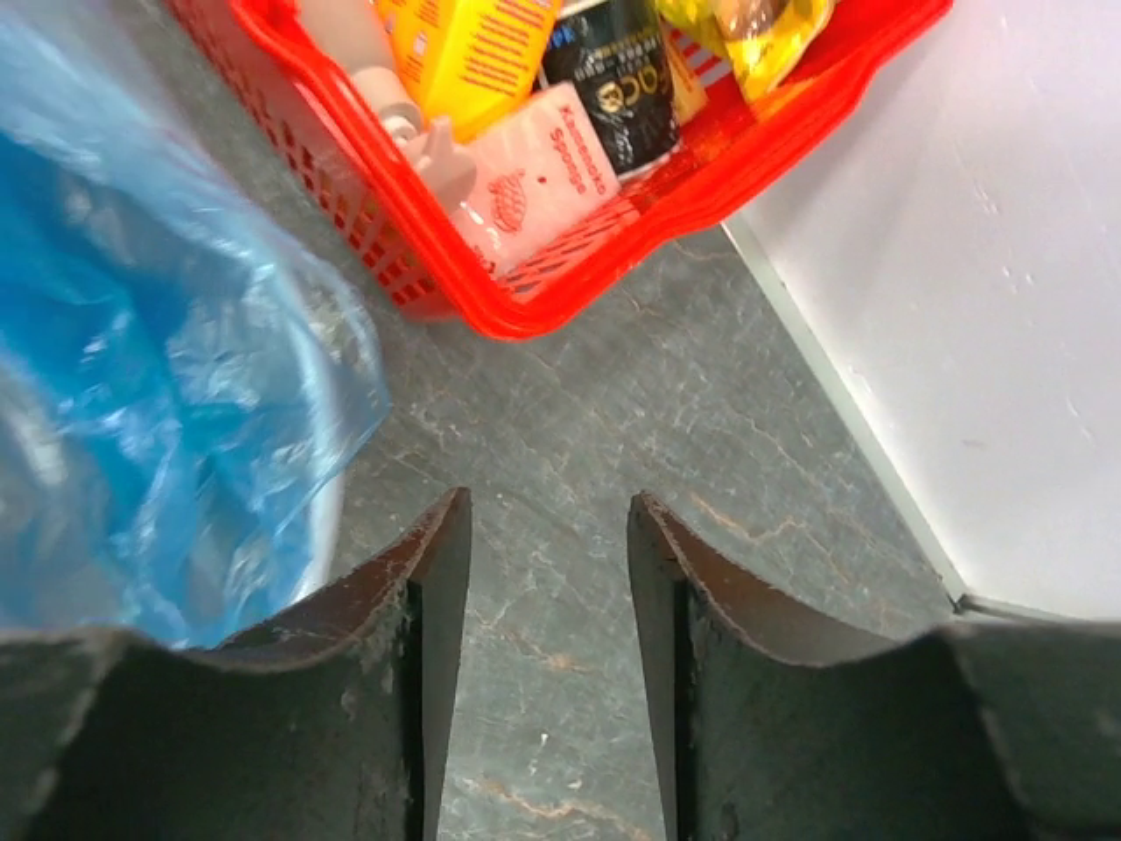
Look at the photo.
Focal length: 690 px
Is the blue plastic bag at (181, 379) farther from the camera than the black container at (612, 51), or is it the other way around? the black container
